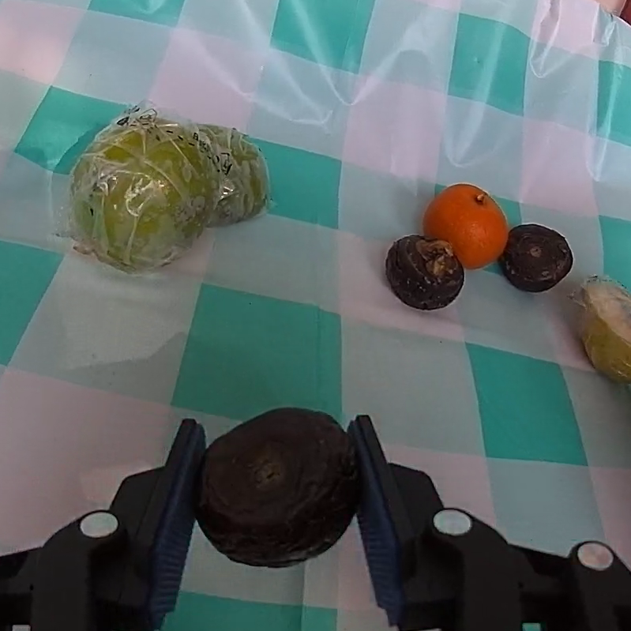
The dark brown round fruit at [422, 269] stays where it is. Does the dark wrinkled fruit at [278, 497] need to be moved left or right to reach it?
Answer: Right.
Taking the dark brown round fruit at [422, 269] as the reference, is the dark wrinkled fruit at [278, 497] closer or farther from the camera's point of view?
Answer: Closer.
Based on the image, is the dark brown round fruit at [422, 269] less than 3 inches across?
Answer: Yes.
